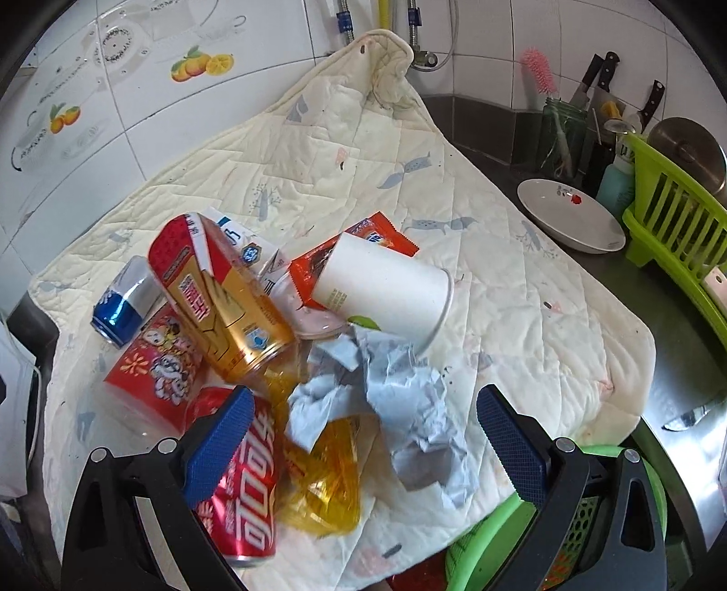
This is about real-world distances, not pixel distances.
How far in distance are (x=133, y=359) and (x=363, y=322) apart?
177 mm

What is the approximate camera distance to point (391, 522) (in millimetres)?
143

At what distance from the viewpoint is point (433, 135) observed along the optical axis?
1.164 ft

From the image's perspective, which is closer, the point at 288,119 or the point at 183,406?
the point at 183,406

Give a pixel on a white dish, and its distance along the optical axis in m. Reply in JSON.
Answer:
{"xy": [570, 214], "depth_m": 0.329}

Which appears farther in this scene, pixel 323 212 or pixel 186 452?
pixel 323 212

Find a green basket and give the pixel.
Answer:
(509, 541)

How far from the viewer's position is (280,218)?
36.0 cm

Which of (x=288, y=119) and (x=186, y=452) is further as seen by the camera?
(x=288, y=119)

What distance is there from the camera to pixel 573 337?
0.204 metres

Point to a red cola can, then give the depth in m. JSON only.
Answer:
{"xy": [248, 487], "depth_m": 0.122}

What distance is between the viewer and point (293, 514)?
0.124 metres

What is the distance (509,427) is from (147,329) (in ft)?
0.824

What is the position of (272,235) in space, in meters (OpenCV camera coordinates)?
(-0.118, -0.096, 0.344)

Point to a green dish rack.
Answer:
[682, 218]

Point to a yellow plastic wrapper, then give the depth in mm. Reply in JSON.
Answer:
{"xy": [325, 482], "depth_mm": 130}

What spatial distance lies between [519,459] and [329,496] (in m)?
0.103

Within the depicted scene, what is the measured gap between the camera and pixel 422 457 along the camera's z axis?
128mm

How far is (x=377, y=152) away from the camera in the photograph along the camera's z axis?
364 mm

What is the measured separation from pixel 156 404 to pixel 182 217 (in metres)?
0.141

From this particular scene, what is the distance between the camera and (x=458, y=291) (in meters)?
0.253

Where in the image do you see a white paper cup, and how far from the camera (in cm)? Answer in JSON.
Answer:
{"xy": [386, 289], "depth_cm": 17.5}

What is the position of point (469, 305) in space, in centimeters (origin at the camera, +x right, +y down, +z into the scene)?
(9.7, -0.4, 24.2)
